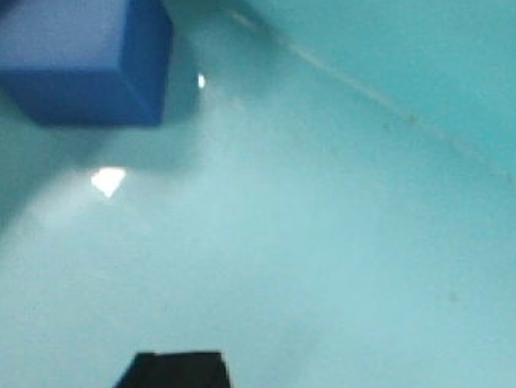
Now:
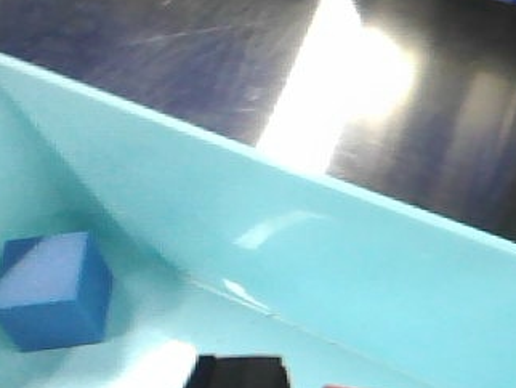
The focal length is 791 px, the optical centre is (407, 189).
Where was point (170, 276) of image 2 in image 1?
[261, 37]
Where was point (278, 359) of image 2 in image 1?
on the gripper
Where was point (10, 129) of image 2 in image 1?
out of view
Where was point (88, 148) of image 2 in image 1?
out of view
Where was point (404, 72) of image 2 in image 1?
out of view
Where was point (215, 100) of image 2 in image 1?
out of view
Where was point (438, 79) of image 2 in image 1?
out of view
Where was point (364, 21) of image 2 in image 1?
out of view
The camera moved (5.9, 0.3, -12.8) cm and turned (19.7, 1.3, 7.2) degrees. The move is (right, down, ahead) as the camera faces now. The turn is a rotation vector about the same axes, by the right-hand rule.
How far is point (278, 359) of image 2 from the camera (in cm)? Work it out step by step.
Same point in image 1: it moves with the camera, so can't triangulate
Estimated depth: about 10.8 cm
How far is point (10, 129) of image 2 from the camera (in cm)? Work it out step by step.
Same point in image 1: out of view, so can't triangulate
Estimated depth: about 33.3 cm
